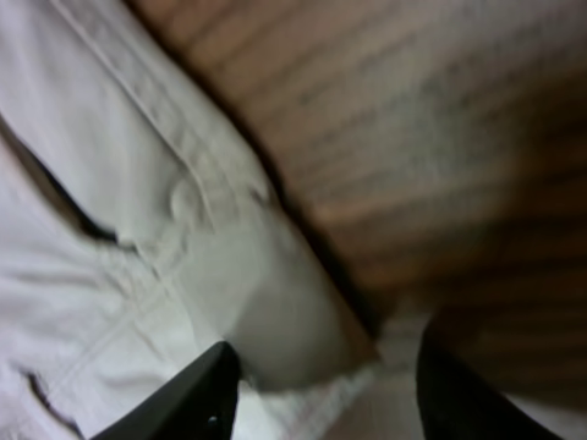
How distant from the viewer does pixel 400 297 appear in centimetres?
9.6

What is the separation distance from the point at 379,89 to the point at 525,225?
4.2cm

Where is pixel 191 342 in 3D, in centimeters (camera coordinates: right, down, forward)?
(-3.0, 3.6, 12.0)

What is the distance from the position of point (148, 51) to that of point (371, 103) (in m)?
0.058

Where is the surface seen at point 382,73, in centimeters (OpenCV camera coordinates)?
(1.9, -3.1, 8.3)

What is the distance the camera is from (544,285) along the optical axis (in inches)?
3.15

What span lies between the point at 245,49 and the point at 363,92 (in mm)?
31

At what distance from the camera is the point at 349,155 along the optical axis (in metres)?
0.092

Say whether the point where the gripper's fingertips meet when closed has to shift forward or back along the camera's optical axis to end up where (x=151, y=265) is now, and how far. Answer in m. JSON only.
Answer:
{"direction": "forward", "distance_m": 0.022}

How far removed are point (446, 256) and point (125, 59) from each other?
9.3cm

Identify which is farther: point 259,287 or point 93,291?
point 93,291

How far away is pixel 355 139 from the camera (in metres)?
0.090

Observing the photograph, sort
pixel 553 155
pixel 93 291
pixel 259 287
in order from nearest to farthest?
pixel 553 155 < pixel 259 287 < pixel 93 291

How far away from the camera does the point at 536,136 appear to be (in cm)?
7.3

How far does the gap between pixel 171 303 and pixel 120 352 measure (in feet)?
0.111

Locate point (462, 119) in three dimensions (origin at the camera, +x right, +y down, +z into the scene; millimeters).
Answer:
(35, -21, 79)

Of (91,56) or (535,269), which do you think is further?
(91,56)

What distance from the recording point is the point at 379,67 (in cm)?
8.3

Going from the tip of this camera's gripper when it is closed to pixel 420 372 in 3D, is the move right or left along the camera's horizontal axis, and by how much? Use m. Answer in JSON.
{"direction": "right", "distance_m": 0.022}

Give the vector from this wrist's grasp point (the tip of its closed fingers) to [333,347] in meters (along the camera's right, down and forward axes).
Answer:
(0.003, -0.001, 0.008)

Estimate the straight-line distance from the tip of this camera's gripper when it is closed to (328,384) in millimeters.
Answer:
16

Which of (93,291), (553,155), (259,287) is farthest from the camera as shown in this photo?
(93,291)

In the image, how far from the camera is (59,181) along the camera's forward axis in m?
0.125

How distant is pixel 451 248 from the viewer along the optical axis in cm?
8.7

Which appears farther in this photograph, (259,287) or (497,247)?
(259,287)

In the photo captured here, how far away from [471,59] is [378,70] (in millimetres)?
19

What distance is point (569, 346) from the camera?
8.1cm
